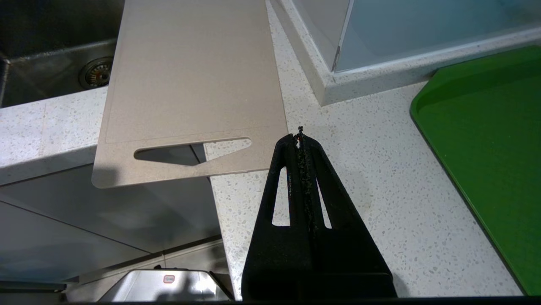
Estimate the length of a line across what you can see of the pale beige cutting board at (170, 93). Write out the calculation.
Physical span ≈ 24.5 cm
Edge pixels: (107, 93), (280, 93)
Apparent span = 280 - 107 = 173 px
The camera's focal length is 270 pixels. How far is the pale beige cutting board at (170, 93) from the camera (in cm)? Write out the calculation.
Depth = focal length * physical span / apparent span = 270 * 24.5 / 173 = 38.2 cm
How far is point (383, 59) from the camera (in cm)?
35.3
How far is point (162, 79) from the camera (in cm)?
39.2
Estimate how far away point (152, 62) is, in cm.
40.6
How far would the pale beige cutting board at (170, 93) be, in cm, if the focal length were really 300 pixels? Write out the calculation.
Depth = focal length * physical span / apparent span = 300 * 24.5 / 173 = 42.5 cm
